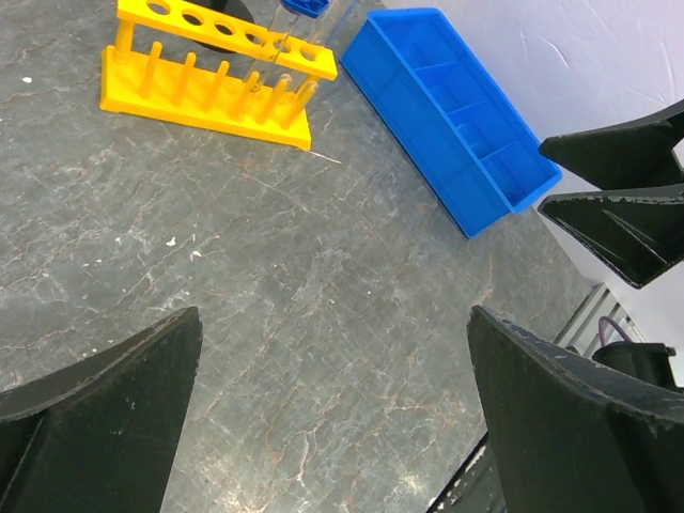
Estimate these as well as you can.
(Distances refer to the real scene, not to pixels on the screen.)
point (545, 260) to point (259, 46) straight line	0.549 m
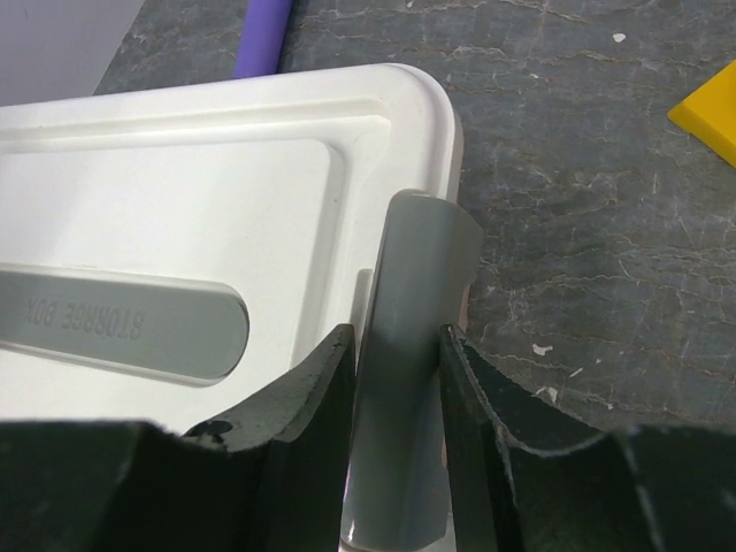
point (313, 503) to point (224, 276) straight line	0.119 m
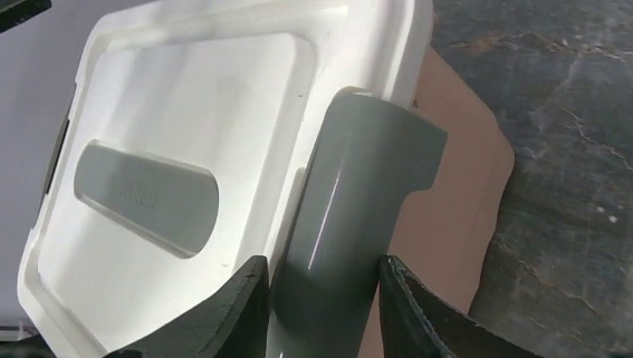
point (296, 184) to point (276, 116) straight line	0.032 m
